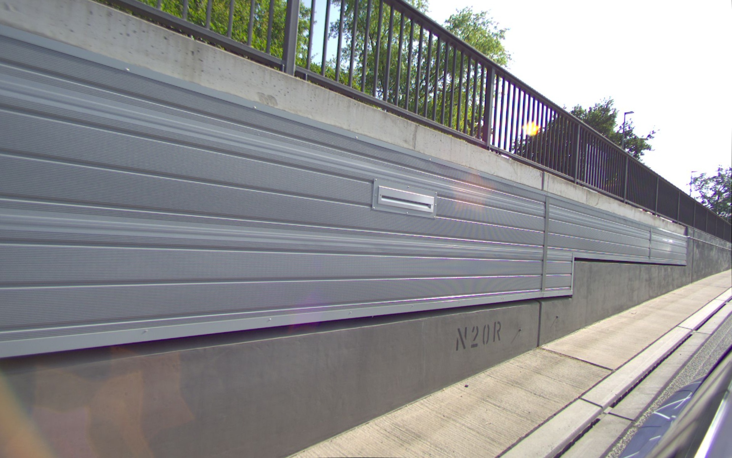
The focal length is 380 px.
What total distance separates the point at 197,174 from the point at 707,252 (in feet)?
51.3

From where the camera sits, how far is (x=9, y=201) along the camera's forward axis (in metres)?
1.50

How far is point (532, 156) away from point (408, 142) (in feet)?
8.33

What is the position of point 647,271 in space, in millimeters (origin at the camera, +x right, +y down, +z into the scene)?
(5773, 902, 7641)

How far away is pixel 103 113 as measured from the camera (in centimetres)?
170

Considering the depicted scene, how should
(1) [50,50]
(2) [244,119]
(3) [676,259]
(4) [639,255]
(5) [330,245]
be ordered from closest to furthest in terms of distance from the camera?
(1) [50,50]
(2) [244,119]
(5) [330,245]
(4) [639,255]
(3) [676,259]

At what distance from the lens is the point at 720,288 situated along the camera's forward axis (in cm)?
972

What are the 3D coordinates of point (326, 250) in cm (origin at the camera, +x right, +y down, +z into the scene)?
(-23, 17, 250)

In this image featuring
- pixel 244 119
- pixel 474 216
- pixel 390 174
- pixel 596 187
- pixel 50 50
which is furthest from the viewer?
pixel 596 187

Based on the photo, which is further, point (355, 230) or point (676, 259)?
point (676, 259)

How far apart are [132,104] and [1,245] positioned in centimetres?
77

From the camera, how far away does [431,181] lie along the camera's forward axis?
3206 millimetres

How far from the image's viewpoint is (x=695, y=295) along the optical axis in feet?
28.0

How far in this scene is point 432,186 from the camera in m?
3.22

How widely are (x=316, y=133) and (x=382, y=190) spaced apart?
0.67 meters

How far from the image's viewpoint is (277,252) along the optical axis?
2.28 m

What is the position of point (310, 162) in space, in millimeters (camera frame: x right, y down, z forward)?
(-324, -380, 2426)

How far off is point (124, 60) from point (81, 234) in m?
0.81

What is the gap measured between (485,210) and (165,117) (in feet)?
9.47

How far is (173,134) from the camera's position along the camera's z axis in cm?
189

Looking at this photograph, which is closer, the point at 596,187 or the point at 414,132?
the point at 414,132

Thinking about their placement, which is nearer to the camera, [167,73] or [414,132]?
[167,73]

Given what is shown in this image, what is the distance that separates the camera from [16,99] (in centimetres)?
151
